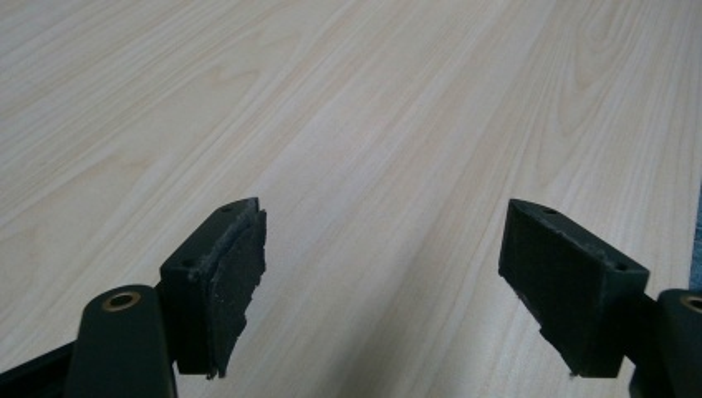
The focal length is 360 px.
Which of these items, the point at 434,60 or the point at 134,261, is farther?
the point at 434,60

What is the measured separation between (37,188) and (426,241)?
0.183 m

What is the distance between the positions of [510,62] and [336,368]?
20.3 cm

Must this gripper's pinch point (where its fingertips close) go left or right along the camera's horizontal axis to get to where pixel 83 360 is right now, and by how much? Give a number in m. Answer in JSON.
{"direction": "left", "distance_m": 0.049}

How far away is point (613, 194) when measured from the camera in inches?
6.96

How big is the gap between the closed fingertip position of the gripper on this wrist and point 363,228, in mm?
51

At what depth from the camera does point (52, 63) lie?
208 millimetres

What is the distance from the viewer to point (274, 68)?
0.213m

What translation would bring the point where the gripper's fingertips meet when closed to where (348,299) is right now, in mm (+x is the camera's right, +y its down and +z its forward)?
(-11, 33, 34)

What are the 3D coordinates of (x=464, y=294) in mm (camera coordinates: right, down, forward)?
(47, 40, 150)

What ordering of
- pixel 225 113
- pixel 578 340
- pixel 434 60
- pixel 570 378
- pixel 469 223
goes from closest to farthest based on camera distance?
1. pixel 578 340
2. pixel 570 378
3. pixel 469 223
4. pixel 225 113
5. pixel 434 60

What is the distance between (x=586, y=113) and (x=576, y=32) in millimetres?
76

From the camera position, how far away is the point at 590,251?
7.2 cm

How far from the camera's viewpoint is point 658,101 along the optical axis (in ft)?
0.690

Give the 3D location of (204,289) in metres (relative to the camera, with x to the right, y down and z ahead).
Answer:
(-0.027, 0.017, 0.067)

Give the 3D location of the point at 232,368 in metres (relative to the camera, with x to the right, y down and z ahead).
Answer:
(-0.044, 0.063, 0.133)

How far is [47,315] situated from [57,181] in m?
0.065

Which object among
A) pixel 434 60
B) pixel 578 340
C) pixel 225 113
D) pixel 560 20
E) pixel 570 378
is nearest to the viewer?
pixel 578 340

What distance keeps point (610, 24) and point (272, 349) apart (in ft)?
0.973

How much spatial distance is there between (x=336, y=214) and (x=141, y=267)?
3.39 inches

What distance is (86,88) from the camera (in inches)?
7.86

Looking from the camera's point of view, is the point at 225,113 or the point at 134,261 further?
the point at 225,113

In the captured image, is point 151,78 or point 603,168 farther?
point 151,78

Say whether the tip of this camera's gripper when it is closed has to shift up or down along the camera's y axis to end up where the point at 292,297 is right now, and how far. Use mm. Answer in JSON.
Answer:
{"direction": "down", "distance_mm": 33}

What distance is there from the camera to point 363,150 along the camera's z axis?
0.185 meters

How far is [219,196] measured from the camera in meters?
0.169

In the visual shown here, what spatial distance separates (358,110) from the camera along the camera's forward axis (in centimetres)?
19.9
